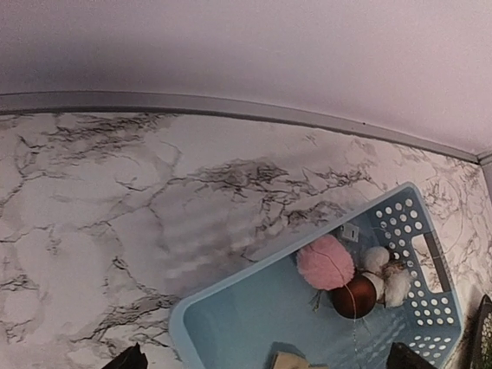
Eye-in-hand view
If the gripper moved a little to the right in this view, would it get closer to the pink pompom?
Yes.

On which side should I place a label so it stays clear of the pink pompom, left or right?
Left.

